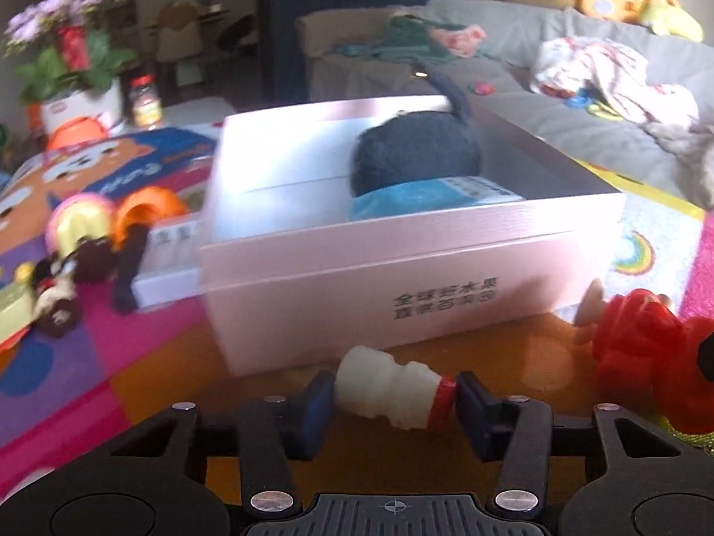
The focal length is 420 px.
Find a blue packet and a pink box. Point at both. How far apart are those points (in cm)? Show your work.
Blue packet: at (436, 197), depth ≈ 21.3 cm
Pink box: at (408, 269), depth ≈ 15.9 cm
Gap in the image plane ≈ 4.2 cm
Depth gap = 21.3 - 15.9 = 5.4 cm
Straight-line distance = √(gap in the image plane² + depth gap²) = √(4.2² + 5.4²) = 6.8 cm
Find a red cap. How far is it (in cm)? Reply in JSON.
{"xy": [444, 402], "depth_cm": 13.9}
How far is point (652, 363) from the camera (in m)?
0.142
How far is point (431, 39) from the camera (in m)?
1.382
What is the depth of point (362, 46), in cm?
150.5
